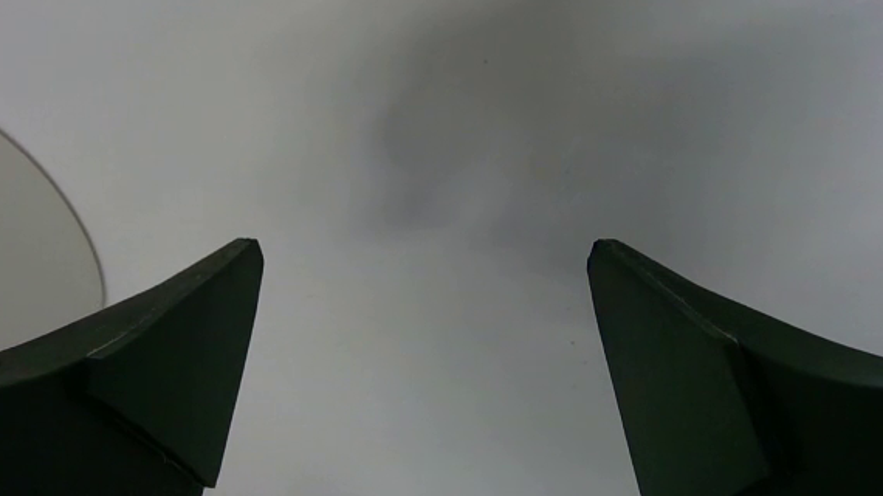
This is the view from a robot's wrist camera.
Please report the left/right offset of the bin @ (20, 233) from the gripper.
1. right: 19.5 centimeters 2. left: 19.5 centimeters
Answer: 2
Looking down the gripper's axis, how far ahead of the tips is the bin @ (20, 233)?
1. 5.5 centimeters 2. 19.6 centimeters 3. 8.4 centimeters 4. 12.8 centimeters
Answer: 3
